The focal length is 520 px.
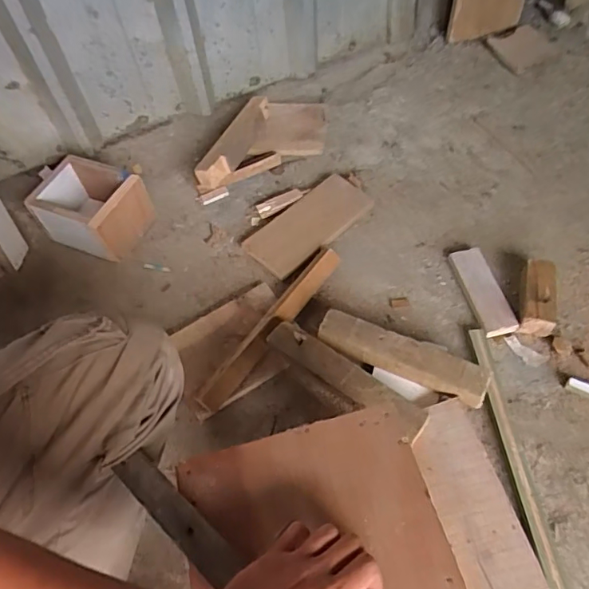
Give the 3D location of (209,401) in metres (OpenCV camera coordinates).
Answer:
(-0.121, 0.153, 0.739)

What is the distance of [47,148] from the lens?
0.98 meters

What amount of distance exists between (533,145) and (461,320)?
0.44 meters

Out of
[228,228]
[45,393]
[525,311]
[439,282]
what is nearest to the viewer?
[45,393]

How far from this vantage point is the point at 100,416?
1.486 ft

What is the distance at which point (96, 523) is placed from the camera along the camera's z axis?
491 mm

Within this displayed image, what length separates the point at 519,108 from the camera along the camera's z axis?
1.06 meters

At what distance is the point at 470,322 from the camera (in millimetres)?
806

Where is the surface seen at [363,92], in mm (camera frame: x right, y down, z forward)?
(157, -459, 1163)

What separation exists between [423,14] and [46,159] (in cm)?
89.2

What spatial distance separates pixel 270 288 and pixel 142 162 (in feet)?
1.46

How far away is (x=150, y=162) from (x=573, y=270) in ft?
2.69

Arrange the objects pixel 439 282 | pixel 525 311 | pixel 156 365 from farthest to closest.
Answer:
pixel 439 282 → pixel 525 311 → pixel 156 365

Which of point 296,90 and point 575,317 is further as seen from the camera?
point 296,90

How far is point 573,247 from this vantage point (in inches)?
34.13

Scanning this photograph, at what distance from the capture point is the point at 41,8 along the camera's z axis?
0.82m

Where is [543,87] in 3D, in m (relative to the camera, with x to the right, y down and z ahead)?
(0.535, -0.444, 1.098)

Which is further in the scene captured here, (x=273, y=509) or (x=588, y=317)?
(x=588, y=317)

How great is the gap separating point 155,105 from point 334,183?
0.41 metres

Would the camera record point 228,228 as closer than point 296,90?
Yes

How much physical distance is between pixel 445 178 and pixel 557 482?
0.55 metres

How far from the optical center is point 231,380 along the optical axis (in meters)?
0.76

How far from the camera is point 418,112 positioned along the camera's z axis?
3.557 feet
